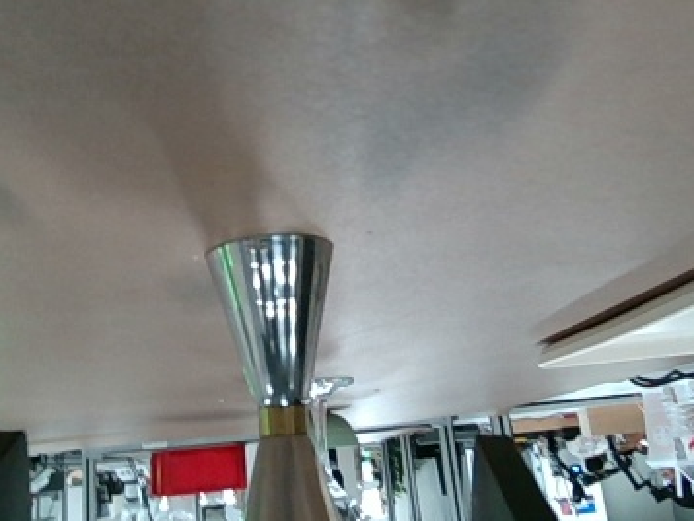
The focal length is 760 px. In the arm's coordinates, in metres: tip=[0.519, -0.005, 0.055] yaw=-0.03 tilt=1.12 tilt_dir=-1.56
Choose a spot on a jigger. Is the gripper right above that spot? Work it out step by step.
Jigger: at (271, 321)
Spot straight below the gripper: (227, 198)
Error right in the image ≈ 0.006 m
Error up in the image ≈ -0.047 m
Image right, in the arm's axes = (cos(yaw), sin(yaw)) = (cos(-0.03), sin(-0.03)) = (1.000, -0.030)
Image up, in the arm's axes = (-sin(yaw), cos(yaw)) = (0.030, 1.000)
Move = error right × image right + error up × image up = 0.006 × (1.000, -0.030) + (-0.047) × (0.030, 1.000) = (0.005, -0.047) m
Goal = tip + move = (0.519, -0.005) + (0.005, -0.047) = (0.524, -0.052) m
Length of the move = √(0.005² + (-0.047)²) = 0.047 m
Lined up (within 0.02 m)? 0.047 ≥ 0.02, so no
